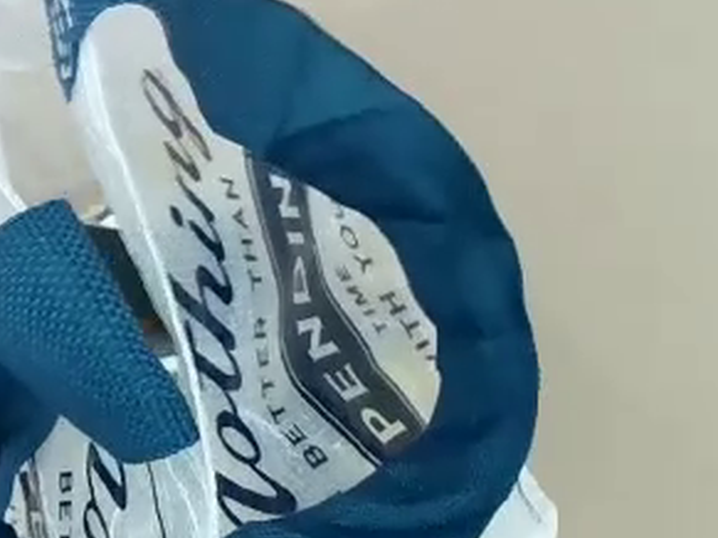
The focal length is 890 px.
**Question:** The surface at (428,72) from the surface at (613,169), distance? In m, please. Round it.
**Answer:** Approx. 0.11 m.

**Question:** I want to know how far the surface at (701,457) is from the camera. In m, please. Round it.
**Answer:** Approx. 0.48 m.

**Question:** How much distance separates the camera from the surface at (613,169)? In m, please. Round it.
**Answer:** Approx. 0.46 m.

